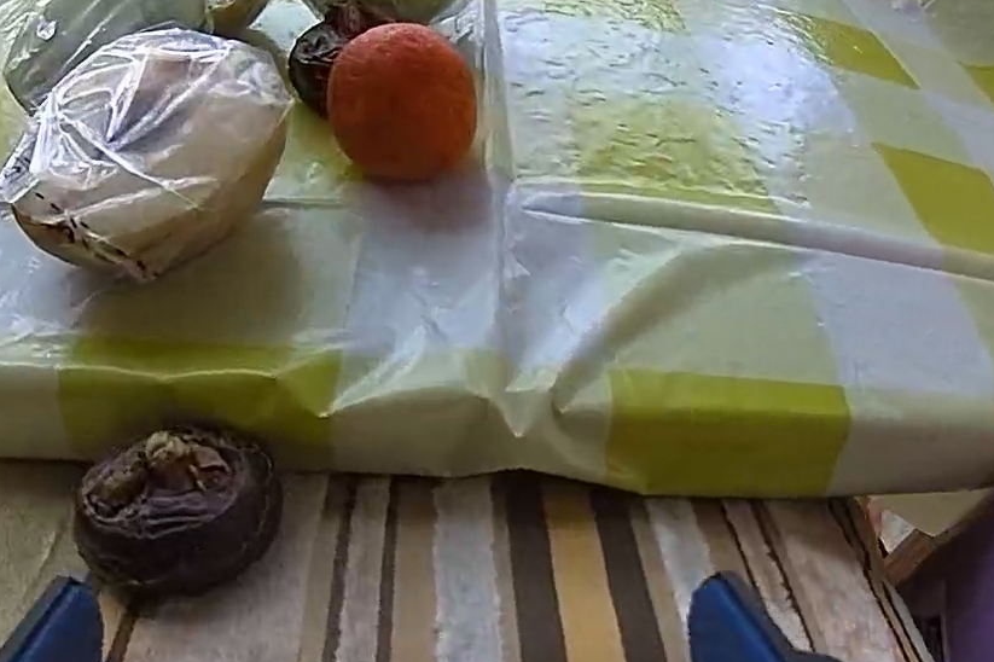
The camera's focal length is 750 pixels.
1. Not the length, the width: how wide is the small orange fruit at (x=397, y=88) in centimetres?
3.5 cm
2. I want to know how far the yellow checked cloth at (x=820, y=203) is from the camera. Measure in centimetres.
18.5 cm
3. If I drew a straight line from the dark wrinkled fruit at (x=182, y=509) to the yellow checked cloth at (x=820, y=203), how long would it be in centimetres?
18.5 cm
